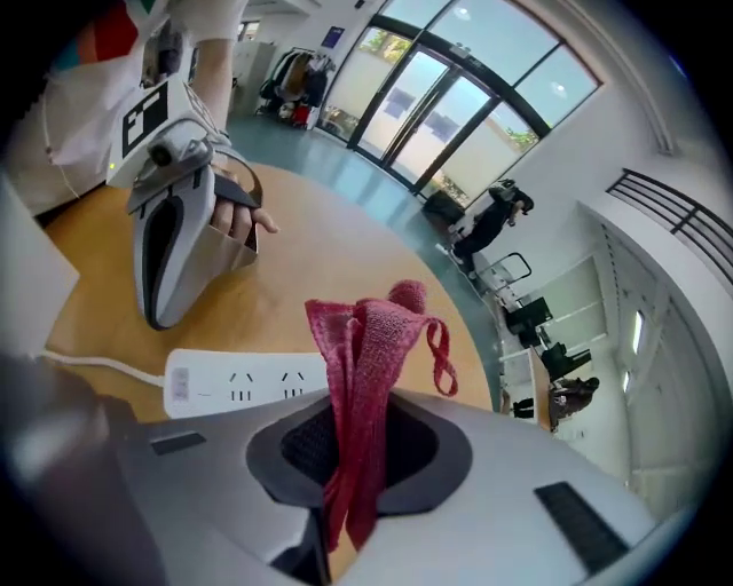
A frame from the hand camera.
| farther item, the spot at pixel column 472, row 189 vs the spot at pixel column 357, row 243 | the spot at pixel column 472, row 189 |
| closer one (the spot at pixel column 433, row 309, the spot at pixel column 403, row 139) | the spot at pixel column 433, row 309 |
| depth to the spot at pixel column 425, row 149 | 8.1 feet |
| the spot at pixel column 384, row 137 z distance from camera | 8.5 feet |
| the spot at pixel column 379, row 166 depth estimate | 9.8 feet |
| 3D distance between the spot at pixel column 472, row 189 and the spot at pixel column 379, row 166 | 6.0 feet |
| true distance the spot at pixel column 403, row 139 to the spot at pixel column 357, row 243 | 11.7 feet |
